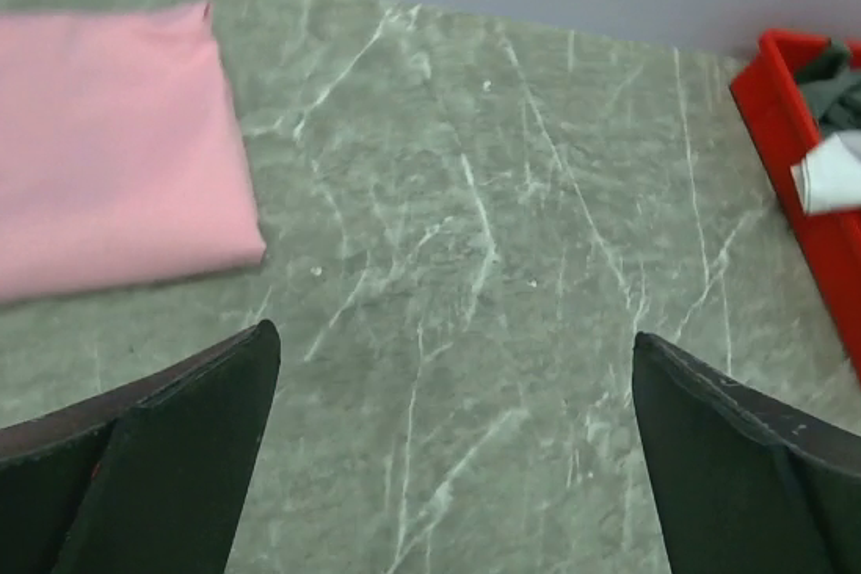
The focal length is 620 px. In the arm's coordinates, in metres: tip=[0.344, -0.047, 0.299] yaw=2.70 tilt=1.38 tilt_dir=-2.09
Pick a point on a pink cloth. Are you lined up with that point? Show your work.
Pink cloth: at (115, 176)
Where the gripper would land if lowered vertically: (296, 491)
Offset right in the picture ≈ -0.142 m
Offset up in the picture ≈ 0.172 m
Picture right, in the arm's axes = (cos(yaw), sin(yaw)) = (cos(2.70), sin(2.70)) = (-0.904, 0.427)
Picture up, in the arm's axes = (-sin(yaw), cos(yaw)) = (-0.427, -0.904)
Move = offset right * picture right + offset up * picture up = -0.142 * (-0.904, 0.427) + 0.172 * (-0.427, -0.904) = (0.055, -0.216) m
Goal = tip + move = (0.344, -0.047) + (0.055, -0.216) = (0.399, -0.263) m
Length of the move = sqrt(0.055^2 + (-0.216)^2) = 0.223 m
Lined up (within 0.02 m)? 0.223 >= 0.02, so no
